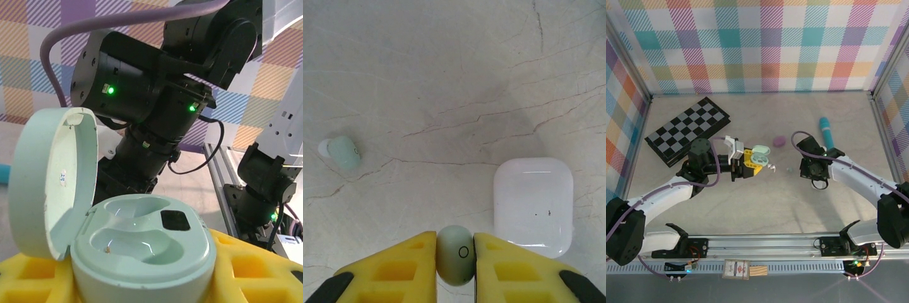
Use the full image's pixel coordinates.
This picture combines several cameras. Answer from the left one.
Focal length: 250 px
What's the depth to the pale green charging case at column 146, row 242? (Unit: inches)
Maybe 2.6 inches.
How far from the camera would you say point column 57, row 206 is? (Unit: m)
That's 0.077 metres.
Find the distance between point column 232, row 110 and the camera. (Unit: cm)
Somewhere near 71.3 centimetres.
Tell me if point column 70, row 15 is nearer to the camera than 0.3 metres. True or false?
False
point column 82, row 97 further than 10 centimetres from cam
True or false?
True
